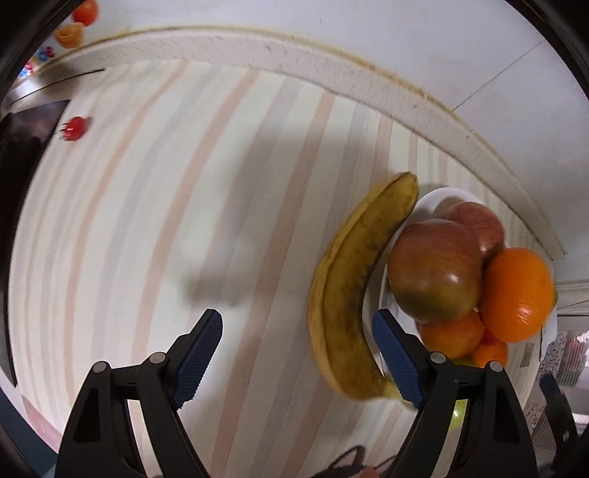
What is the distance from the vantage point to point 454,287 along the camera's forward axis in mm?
96

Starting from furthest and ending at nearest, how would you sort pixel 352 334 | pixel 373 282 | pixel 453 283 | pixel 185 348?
pixel 373 282 > pixel 352 334 > pixel 453 283 > pixel 185 348

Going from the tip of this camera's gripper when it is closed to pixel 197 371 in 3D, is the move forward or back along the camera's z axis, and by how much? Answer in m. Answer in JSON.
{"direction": "back", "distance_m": 0.056}

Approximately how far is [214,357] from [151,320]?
0.05m

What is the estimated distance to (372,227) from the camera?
0.464 ft

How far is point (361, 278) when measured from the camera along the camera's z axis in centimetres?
14.0

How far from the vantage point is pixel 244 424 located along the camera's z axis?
0.445ft

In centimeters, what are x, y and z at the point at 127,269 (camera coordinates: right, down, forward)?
(-12.5, 1.5, 13.3)

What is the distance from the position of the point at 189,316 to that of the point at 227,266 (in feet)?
0.15

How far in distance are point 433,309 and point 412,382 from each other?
0.06 meters

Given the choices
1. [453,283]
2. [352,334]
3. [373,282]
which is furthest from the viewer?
[373,282]

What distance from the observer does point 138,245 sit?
137mm

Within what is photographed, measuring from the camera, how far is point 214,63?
164mm

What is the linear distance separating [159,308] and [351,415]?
0.586 ft

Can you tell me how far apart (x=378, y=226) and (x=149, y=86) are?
256mm

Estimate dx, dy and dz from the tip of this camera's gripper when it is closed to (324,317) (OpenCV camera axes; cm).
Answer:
(1.8, 0.6, 0.0)

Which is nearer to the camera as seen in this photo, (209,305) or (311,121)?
(209,305)

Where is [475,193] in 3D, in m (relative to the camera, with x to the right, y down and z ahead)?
(0.229, -0.071, 0.213)

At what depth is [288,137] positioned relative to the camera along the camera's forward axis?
16.9 centimetres

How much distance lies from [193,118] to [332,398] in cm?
26.0

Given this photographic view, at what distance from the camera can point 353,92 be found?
0.18 meters

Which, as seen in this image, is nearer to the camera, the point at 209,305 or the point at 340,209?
the point at 209,305

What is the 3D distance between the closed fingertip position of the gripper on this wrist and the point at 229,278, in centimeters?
5.1

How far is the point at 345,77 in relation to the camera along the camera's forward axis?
16.3cm

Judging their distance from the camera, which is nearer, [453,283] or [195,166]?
[453,283]

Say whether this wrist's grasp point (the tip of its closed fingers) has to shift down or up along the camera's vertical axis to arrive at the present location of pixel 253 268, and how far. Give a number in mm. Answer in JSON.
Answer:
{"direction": "up", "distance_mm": 22}

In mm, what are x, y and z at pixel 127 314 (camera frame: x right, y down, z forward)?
(-126, 48, 129)
